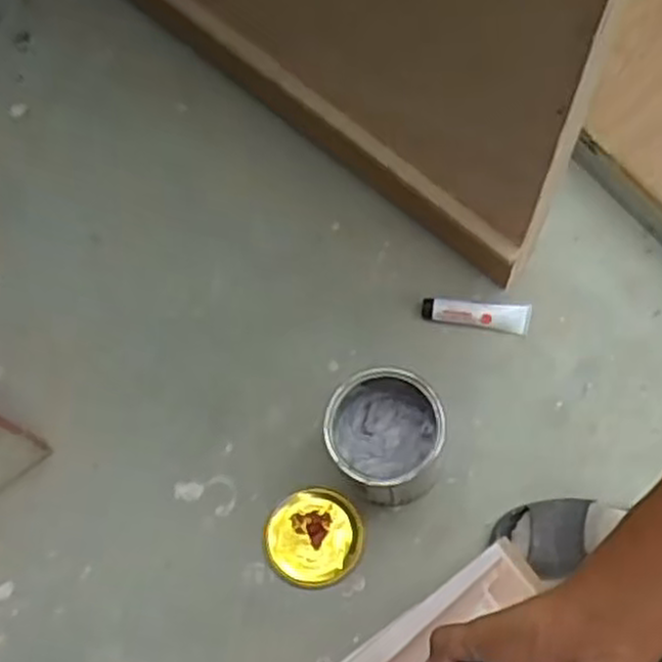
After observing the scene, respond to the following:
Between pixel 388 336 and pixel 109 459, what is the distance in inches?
18.87

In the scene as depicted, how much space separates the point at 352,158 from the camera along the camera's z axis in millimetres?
1365

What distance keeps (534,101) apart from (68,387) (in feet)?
2.713

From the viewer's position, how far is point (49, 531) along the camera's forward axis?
48.54 inches

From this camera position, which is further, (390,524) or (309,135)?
(309,135)

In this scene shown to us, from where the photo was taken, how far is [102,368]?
4.350 feet

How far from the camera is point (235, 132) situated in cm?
146.1

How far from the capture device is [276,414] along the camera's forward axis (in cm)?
130.2

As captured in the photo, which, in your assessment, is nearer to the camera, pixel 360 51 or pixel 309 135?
pixel 360 51

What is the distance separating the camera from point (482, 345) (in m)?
1.329

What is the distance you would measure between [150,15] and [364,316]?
27.67 inches

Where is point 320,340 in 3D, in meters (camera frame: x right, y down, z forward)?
(-0.015, 0.018, 1.301)

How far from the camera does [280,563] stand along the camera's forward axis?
1.205 meters

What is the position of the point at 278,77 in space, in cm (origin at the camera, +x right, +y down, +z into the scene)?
(-7.8, -38.9, 133.5)

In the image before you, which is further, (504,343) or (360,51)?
(504,343)

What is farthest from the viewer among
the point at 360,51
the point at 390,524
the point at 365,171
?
the point at 365,171

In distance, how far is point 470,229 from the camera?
125.6 centimetres

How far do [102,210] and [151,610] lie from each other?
0.692m

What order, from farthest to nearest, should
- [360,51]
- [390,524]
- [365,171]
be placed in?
[365,171] > [390,524] > [360,51]

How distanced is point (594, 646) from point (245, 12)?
3.555ft

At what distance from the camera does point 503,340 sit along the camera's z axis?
1.328 m

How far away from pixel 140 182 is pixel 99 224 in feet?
0.332

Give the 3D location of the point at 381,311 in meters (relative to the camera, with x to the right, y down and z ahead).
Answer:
(0.084, -0.029, 1.344)
